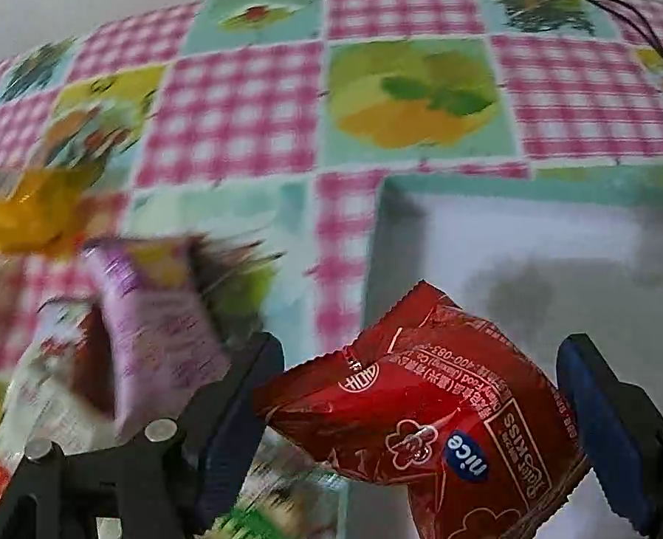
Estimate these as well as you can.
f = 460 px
The scene depth at the surface at <611, 18> is 292 millimetres.
The real-world distance between the surface at <83, 176> and the surface at <333, 293> is approximately 186 millimetres.
Along the camera's viewing axis, the surface at <519, 514> is 82 millimetres out.
The front-to-back separation from the surface at <229, 418> back to the surface at <83, 176> is 181 millimetres.
